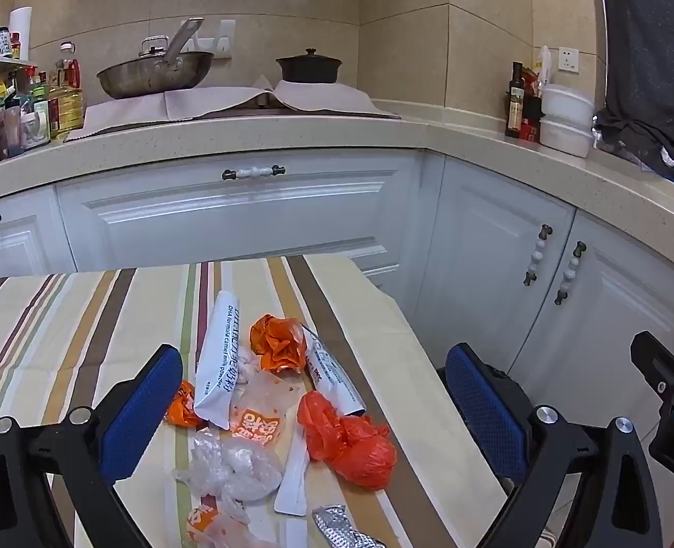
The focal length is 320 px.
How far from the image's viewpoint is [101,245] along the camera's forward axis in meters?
0.50

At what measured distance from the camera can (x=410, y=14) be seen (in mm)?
734

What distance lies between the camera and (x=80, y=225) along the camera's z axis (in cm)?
45.7

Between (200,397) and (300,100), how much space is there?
0.64 meters

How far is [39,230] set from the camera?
0.41 m

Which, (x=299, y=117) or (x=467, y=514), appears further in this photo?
(x=299, y=117)

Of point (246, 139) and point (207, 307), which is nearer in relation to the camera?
point (207, 307)

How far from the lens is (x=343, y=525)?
7.12 inches

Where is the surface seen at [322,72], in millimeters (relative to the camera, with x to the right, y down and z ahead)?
(-33, -542, 747)

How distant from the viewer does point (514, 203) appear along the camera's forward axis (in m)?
0.53

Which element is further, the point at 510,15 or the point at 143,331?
the point at 510,15

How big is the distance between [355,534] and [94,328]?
1.245 feet

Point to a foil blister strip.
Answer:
(356, 542)

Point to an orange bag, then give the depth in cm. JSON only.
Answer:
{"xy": [351, 437], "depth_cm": 21.5}

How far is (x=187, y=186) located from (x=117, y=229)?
0.533 ft

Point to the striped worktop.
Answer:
(28, 339)

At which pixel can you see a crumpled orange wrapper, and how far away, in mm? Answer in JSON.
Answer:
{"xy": [278, 344], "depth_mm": 286}

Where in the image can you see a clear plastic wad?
(231,469)

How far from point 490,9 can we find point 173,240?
1.09 meters

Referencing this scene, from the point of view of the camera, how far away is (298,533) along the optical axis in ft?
0.56

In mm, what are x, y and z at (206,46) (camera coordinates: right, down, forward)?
(-401, -712, 761)

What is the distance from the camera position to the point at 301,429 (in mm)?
249
